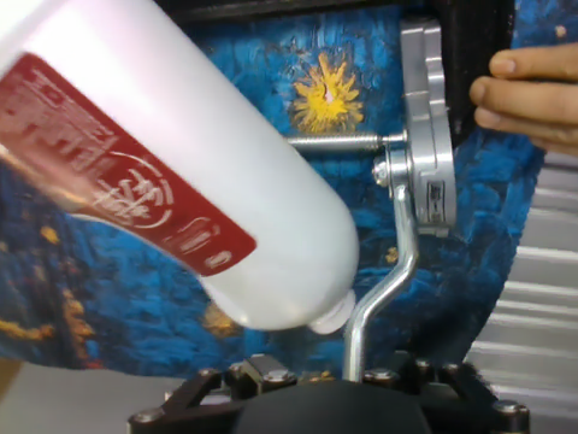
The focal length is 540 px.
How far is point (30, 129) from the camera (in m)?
0.238
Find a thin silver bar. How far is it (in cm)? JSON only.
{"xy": [393, 283], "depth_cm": 28.5}
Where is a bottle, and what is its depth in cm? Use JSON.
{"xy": [93, 100], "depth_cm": 23.2}
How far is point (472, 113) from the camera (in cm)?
33.1
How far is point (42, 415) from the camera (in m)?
0.635
